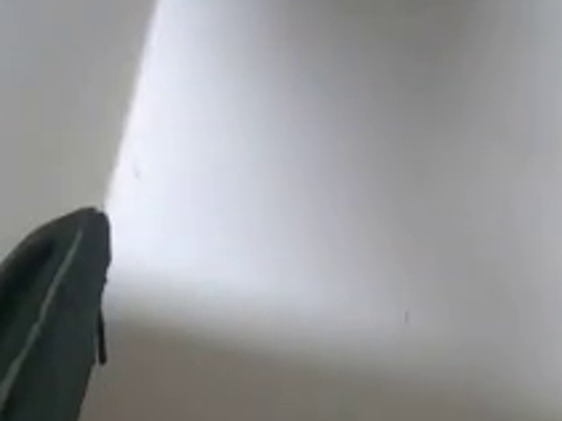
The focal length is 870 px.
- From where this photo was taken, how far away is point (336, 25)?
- About 41.0 cm.
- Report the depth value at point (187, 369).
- About 40.3 cm.
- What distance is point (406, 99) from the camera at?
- About 40.6 cm.
